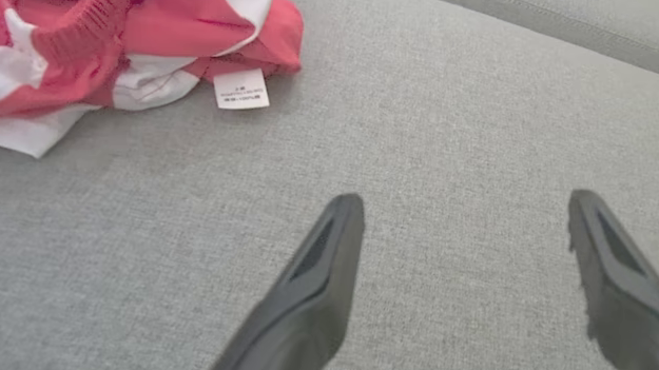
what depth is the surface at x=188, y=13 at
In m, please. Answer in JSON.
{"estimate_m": 0.27}

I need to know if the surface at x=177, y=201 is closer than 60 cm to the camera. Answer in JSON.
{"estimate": true}

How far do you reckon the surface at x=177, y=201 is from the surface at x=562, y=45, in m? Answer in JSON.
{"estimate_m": 0.39}

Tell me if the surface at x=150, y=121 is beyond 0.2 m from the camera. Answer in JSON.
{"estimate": true}

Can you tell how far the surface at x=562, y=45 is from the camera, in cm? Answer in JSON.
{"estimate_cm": 47}

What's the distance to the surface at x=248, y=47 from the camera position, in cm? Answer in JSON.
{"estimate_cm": 30}

